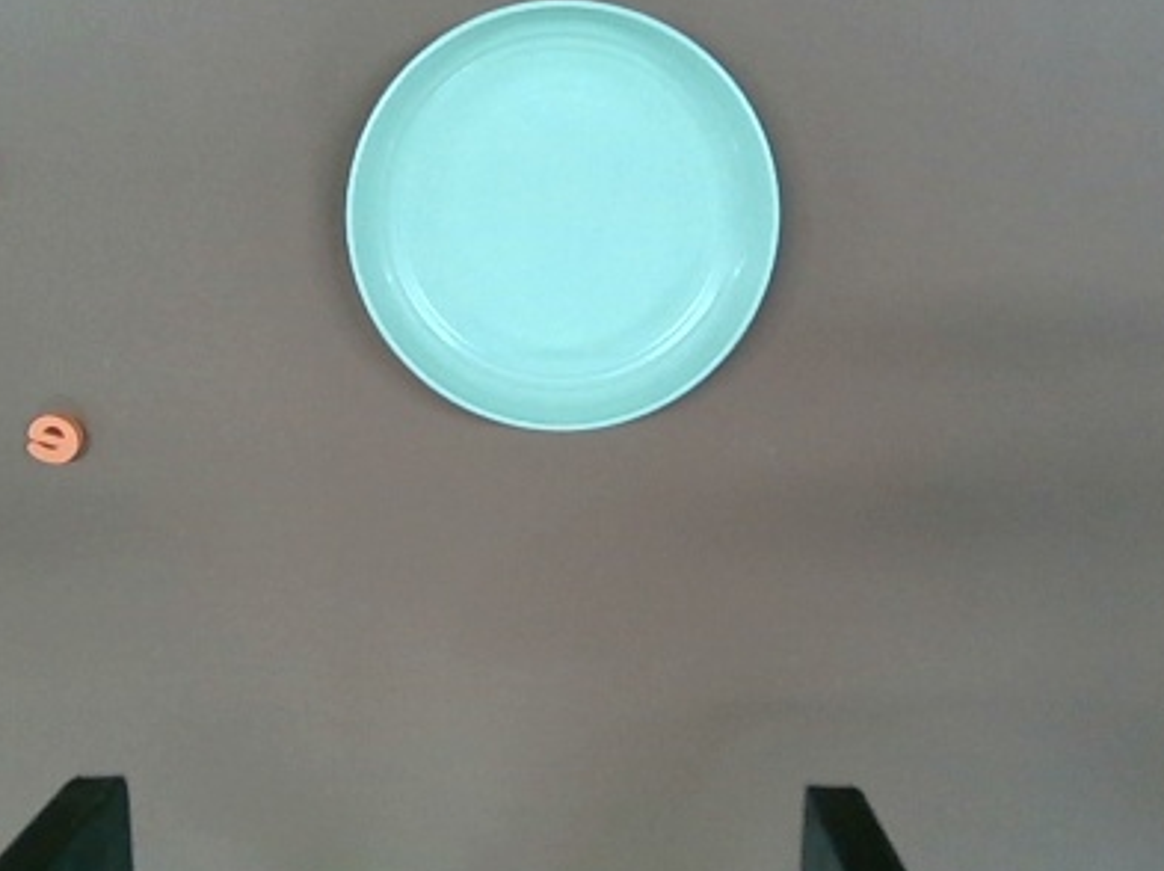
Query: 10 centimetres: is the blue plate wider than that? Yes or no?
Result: yes
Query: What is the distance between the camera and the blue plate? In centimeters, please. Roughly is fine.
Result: 54 centimetres
